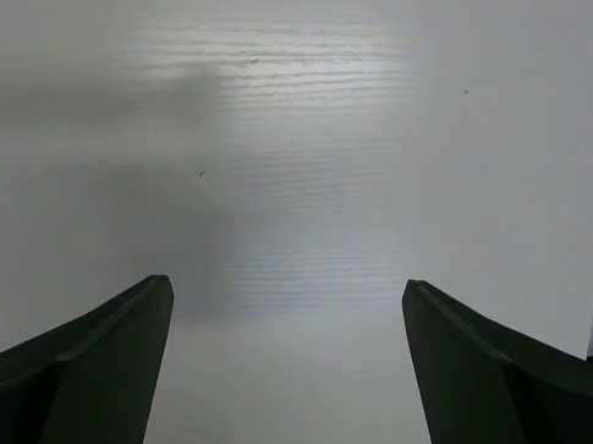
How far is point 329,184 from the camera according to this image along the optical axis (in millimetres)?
277

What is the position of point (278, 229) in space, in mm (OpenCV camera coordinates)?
(-11, 4, 278)

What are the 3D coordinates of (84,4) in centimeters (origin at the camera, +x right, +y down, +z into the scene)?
(-10.3, -10.6, 23.1)

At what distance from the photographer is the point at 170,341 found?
0.283 meters

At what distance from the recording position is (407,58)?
267mm

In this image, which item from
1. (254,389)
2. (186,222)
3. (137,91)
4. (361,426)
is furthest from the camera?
(361,426)

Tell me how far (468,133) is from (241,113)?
0.135 metres

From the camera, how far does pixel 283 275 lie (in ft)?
0.938

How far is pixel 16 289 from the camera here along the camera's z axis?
259 millimetres

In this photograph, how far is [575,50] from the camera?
28.5cm

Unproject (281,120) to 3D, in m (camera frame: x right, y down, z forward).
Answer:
(-0.008, -0.055, 0.263)

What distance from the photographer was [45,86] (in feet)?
0.776

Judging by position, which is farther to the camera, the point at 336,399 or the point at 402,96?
the point at 336,399

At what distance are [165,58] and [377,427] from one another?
0.267m

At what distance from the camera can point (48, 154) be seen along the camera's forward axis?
0.245 metres

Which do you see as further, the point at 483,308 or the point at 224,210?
the point at 483,308

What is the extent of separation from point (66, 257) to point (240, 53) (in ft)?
0.473

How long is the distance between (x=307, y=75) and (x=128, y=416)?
0.199 meters

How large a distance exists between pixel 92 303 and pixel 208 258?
70mm

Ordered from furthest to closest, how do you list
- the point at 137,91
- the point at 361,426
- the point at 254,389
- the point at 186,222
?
the point at 361,426 > the point at 254,389 > the point at 186,222 > the point at 137,91

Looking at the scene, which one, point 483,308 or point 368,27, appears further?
point 483,308

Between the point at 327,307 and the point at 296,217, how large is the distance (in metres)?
0.061

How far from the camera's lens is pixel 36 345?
0.298ft
